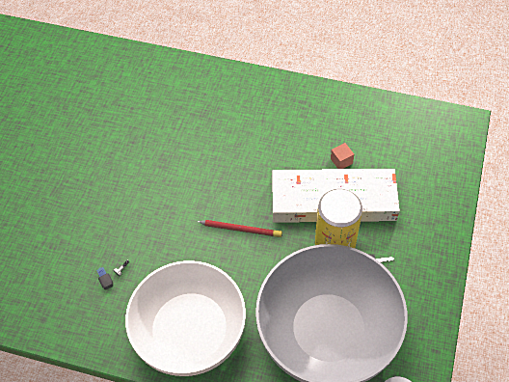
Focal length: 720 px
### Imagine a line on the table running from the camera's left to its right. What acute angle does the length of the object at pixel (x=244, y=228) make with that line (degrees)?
11 degrees

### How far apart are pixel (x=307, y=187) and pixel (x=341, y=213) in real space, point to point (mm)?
142 mm

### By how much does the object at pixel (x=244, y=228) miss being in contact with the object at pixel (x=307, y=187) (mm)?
17 mm

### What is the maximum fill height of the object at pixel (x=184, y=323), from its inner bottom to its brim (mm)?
52 mm

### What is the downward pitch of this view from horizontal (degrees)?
58 degrees

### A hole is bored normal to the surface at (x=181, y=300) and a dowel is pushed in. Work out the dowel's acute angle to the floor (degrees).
89 degrees

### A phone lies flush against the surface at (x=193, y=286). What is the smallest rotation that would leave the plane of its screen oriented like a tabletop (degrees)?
40 degrees

